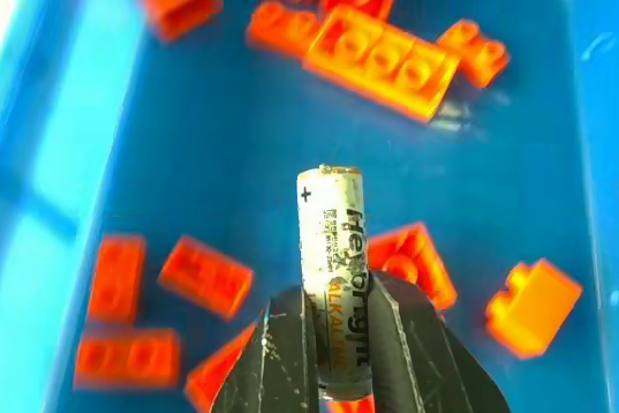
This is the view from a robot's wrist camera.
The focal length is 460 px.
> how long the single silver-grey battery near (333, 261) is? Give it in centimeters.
5 centimeters.
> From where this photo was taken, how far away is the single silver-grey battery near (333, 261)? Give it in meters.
0.09 meters.
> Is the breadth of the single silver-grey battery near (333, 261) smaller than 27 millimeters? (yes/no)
Yes.
